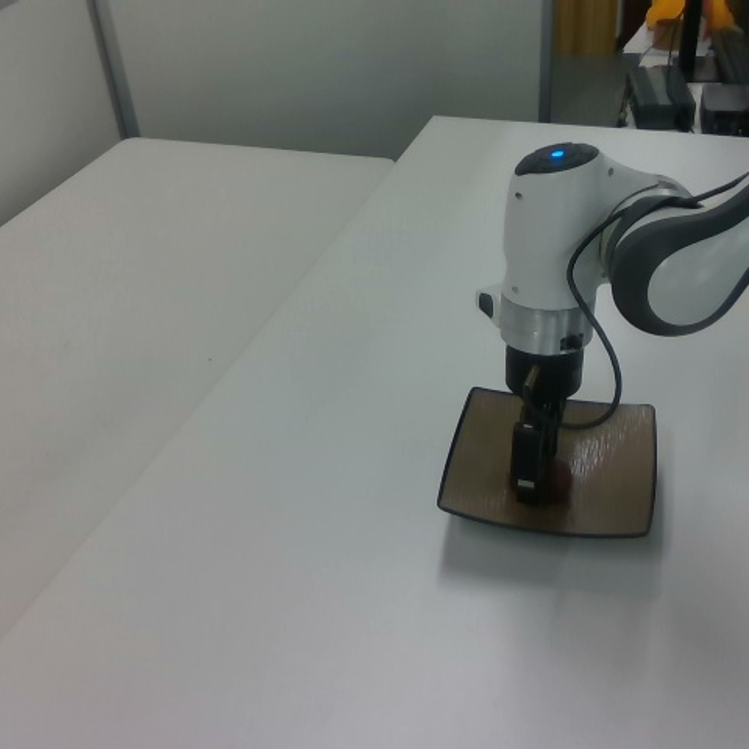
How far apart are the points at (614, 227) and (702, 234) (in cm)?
9.5
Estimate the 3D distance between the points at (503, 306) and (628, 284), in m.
0.150
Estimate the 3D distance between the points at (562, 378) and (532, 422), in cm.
5.1
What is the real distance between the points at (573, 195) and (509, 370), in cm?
19.2
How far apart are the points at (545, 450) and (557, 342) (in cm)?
12.1
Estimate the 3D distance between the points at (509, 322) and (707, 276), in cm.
19.6
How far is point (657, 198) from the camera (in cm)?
80.2
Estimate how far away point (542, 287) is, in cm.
84.3
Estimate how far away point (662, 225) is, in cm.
75.5
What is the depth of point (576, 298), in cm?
84.8
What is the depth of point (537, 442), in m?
0.891
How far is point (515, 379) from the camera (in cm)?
91.0
